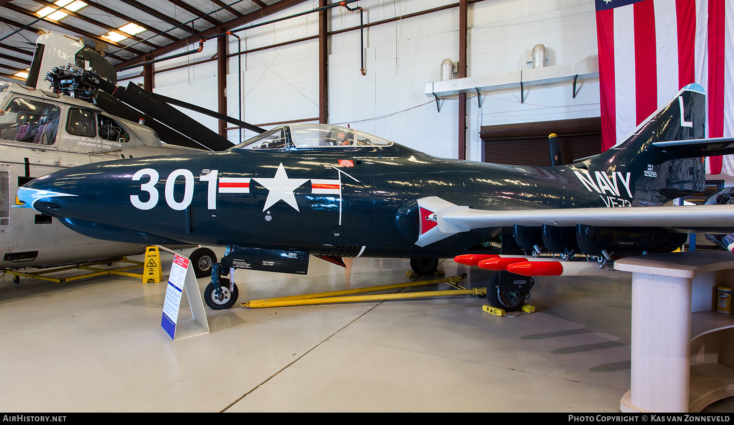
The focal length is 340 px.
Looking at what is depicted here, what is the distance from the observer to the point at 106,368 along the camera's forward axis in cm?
283

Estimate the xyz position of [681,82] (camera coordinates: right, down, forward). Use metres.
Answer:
(7.56, -3.13, 8.09)

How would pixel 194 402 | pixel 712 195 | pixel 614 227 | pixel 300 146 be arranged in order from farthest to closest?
pixel 712 195 → pixel 300 146 → pixel 614 227 → pixel 194 402

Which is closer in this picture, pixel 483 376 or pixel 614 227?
pixel 483 376

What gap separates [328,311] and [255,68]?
14.1m

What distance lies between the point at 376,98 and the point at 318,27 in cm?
409

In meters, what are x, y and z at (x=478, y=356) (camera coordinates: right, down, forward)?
(1.04, 1.35, 3.15)

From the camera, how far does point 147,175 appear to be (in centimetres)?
392

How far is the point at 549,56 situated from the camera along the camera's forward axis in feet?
34.6

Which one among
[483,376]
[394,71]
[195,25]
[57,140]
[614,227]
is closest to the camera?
[483,376]

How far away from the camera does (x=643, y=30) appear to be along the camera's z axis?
8.48m

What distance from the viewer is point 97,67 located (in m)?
7.21

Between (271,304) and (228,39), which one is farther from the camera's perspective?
(228,39)

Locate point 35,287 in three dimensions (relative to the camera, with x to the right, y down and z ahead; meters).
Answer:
(-5.66, 1.28, 5.75)

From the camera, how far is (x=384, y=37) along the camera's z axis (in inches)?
496

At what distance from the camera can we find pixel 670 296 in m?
2.05

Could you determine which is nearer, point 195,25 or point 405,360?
point 405,360

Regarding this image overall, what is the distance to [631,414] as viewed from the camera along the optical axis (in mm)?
2152

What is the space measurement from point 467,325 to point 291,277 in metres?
3.69

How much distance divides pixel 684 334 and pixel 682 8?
999 cm

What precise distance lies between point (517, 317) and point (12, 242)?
23.3 feet

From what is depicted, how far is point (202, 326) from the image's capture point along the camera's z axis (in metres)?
3.81

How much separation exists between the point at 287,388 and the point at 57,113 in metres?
6.13
